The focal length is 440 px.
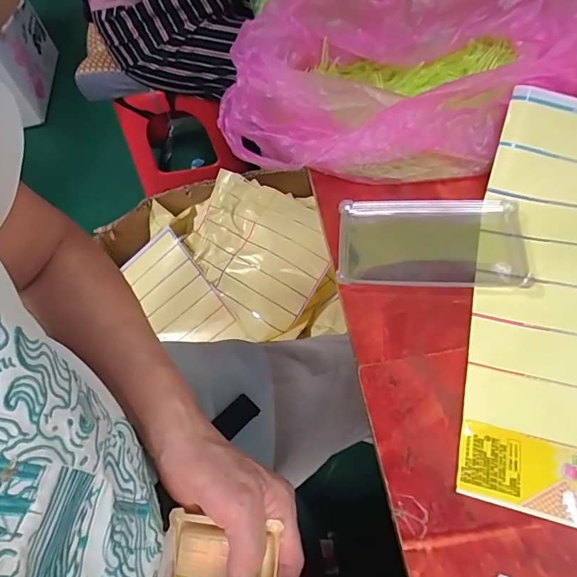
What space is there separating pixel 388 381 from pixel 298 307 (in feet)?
1.72

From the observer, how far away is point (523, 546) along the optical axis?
0.26m

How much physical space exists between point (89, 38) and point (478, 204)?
3.853ft

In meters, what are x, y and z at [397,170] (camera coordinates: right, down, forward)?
(0.100, -0.109, 0.406)

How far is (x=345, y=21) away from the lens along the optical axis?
44.0cm

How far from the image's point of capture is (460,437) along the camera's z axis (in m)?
0.29

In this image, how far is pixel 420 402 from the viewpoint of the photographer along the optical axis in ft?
1.00

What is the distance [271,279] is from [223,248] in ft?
0.42

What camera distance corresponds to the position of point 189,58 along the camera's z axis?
96.5cm

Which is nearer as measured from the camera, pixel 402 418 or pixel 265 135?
pixel 402 418

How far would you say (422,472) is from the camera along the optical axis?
0.28 meters

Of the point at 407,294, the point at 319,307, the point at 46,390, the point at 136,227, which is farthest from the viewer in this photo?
the point at 136,227

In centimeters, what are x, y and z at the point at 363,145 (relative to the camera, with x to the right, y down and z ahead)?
(6.6, -12.7, 38.9)

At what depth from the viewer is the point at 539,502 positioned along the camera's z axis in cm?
26.3

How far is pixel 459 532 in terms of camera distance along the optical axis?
26.3 cm

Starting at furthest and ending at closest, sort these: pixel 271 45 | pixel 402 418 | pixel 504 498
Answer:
pixel 271 45
pixel 402 418
pixel 504 498

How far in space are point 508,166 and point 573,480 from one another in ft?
0.82

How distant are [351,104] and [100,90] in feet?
3.03

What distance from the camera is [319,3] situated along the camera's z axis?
42.7cm

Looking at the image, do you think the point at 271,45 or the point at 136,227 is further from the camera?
the point at 136,227

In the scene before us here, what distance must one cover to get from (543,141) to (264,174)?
664 mm

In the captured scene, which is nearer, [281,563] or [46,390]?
[46,390]

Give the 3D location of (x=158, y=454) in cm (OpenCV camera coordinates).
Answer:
(-8.6, 10.9, 28.6)
